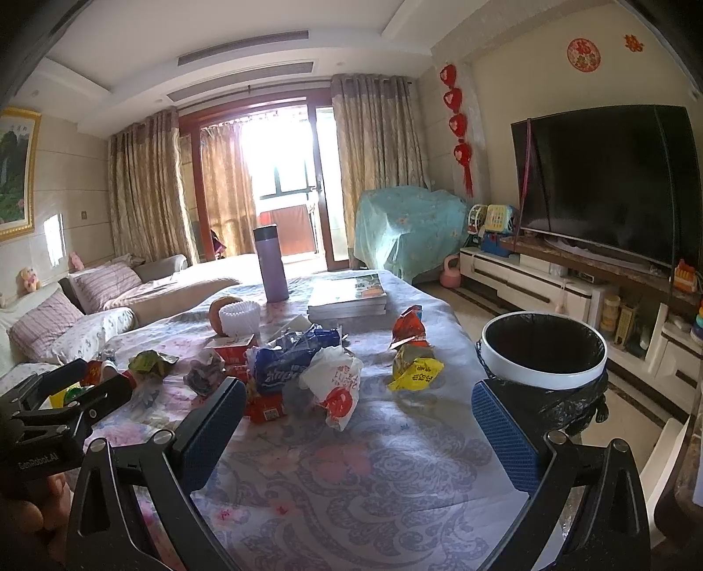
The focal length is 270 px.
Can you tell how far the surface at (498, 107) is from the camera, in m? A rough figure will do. 1.35 metres or so.
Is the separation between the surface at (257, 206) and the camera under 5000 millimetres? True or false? true
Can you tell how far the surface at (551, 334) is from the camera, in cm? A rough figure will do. Looks like 35 centimetres.
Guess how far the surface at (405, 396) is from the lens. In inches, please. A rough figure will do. Estimated at 11 inches.
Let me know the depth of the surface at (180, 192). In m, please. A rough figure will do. 2.05 metres or so.
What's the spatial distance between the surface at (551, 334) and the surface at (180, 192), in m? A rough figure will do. approx 2.85 metres
